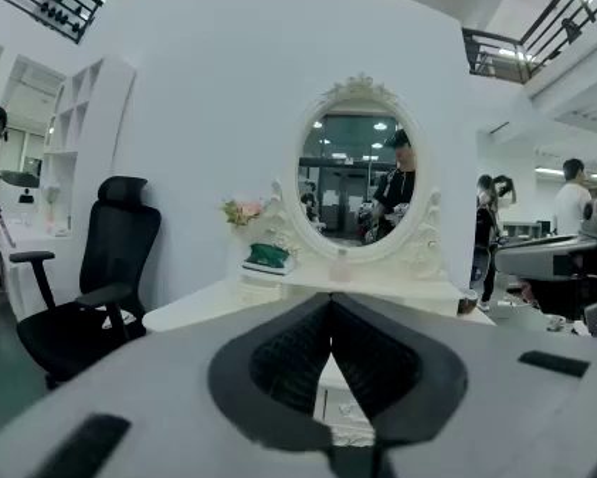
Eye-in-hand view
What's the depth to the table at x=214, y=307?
Approximately 0.692 m.
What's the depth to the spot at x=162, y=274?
Approximately 1.084 m.
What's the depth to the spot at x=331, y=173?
Approximately 0.814 m.
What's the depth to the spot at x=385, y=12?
Approximately 0.576 m.
